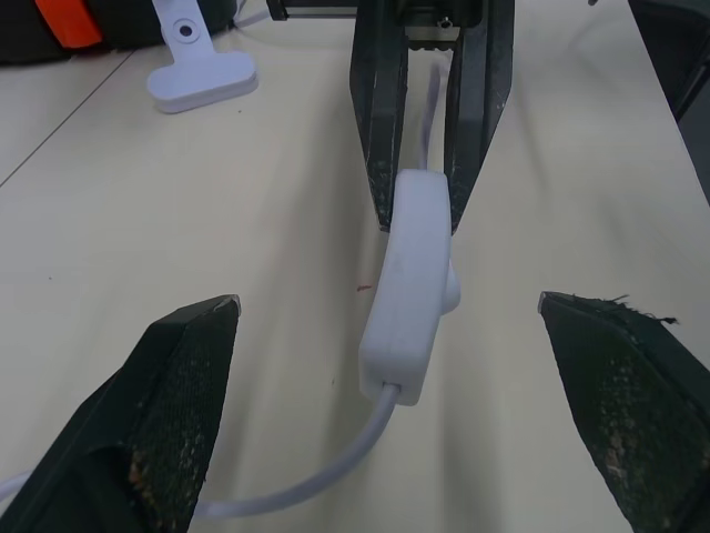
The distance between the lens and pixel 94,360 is 18.7 centimetres.
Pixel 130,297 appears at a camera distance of 20.6 centimetres.
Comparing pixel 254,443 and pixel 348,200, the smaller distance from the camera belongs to pixel 254,443.
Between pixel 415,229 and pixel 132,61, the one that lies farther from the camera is pixel 132,61.
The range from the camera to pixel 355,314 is 18.9 centimetres.
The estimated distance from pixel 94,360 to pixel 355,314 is 11.4 centimetres.
